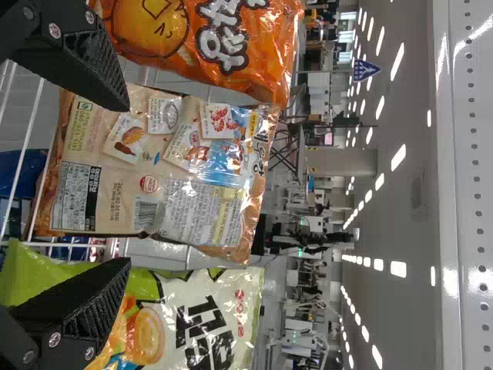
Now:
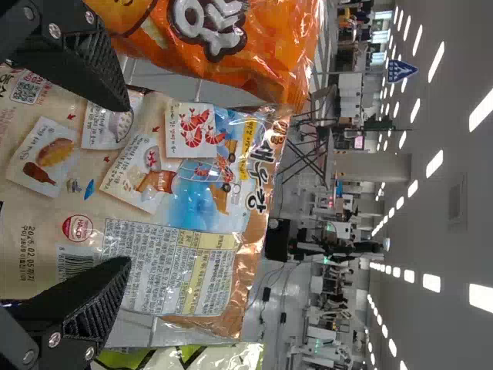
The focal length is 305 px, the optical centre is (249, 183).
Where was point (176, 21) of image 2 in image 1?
[201, 48]
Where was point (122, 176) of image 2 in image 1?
[176, 150]
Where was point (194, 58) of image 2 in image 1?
[212, 72]
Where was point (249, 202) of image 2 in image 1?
[253, 168]
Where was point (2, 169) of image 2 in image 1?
[100, 147]
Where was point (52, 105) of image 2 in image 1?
hidden
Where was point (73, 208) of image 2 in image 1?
[147, 170]
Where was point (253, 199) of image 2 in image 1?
[256, 166]
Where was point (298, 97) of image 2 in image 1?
[283, 99]
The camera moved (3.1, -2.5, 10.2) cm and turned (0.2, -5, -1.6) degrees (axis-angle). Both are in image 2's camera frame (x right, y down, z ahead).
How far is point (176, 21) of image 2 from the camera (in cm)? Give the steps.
Match in image 1: (201, 48)
Lens distortion: small
With the camera's turn undone = (201, 48) rotated by (-0.2, 5, 1.6) degrees = (232, 50)
Parallax in x = 232 - 176 = 56 px
Pixels from centre = 232 - 249 = -17 px
Depth = (focal length · move right - pixels from centre · move ahead) / parallax = (305 · 3.1 - (-17) · 10.2) / 56 = (945.5 - (-173.4)) / 56 = 1118.9 / 56 = 20.0 cm
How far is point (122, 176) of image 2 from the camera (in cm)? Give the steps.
Match in image 1: (176, 150)
Lens distortion: small
With the camera's turn undone = (176, 150) rotated by (-0.2, 5, 1.6) degrees = (205, 150)
Parallax in x = 205 - 122 = 83 px
Pixels from centre = 205 - 249 = -44 px
Depth = (focal length · move right - pixels from centre · move ahead) / parallax = (305 · 3.1 - (-44) · 10.2) / 83 = (945.5 - (-448.8)) / 83 = 1394.3 / 83 = 16.8 cm
